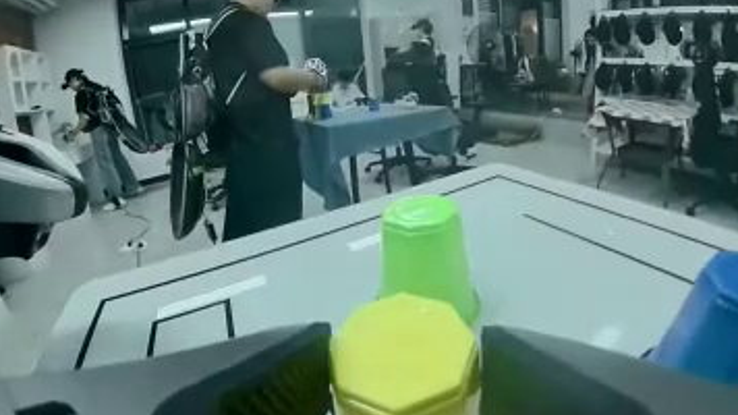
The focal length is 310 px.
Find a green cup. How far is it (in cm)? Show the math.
Position in the image: (432, 252)
Edge pixels: (382, 261), (467, 261)
Apparent size = 467 - 382 = 85 px
Actual size ~ 5.0 cm
Distance = focal length * actual size / apparent size = 310 * 5.0 / 85 = 18.2 cm
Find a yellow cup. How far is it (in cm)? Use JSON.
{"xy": [407, 411], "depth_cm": 7.3}
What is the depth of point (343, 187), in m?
1.43
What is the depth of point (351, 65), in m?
4.92
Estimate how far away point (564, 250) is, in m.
0.26
